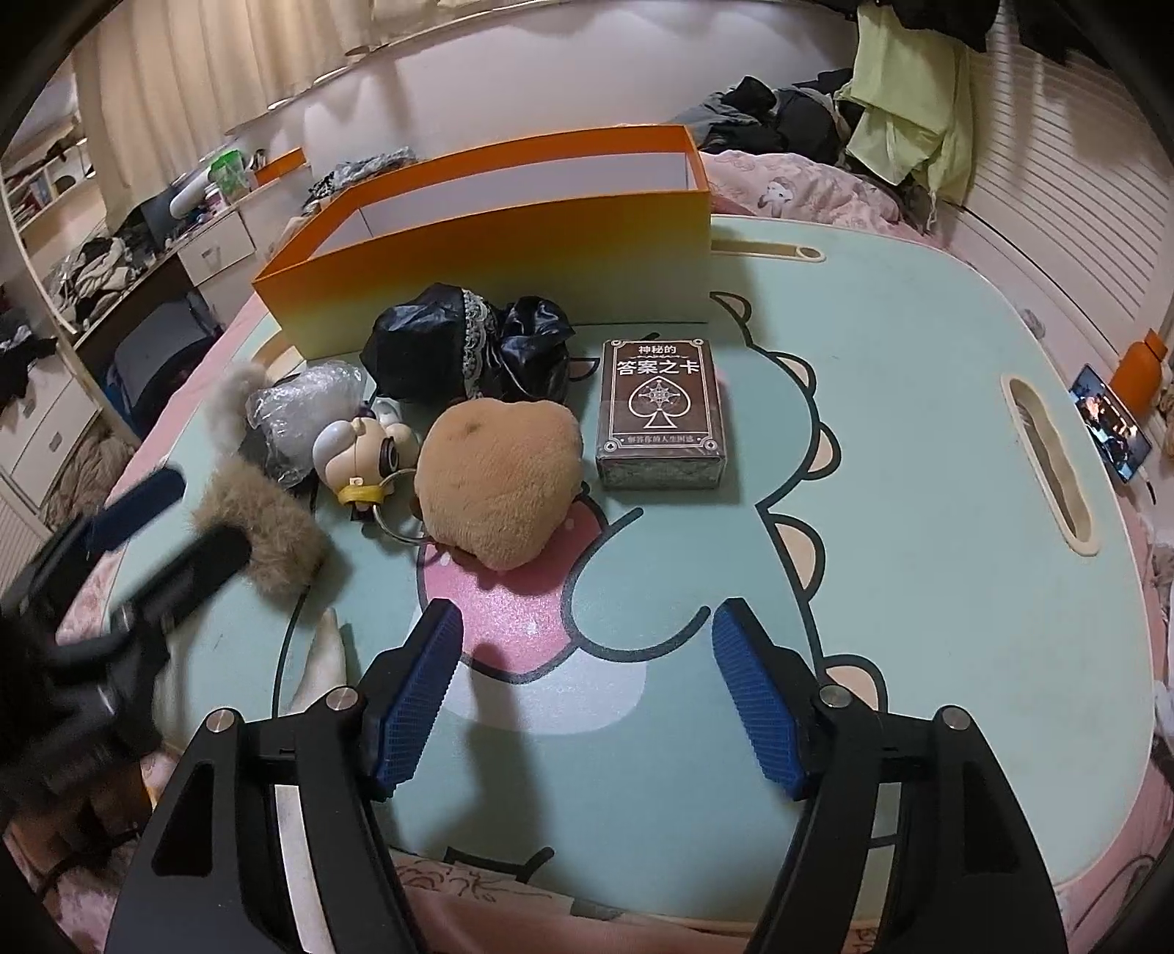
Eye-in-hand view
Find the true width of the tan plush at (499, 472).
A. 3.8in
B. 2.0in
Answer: B
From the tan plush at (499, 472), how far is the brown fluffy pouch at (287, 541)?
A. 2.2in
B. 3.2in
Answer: B
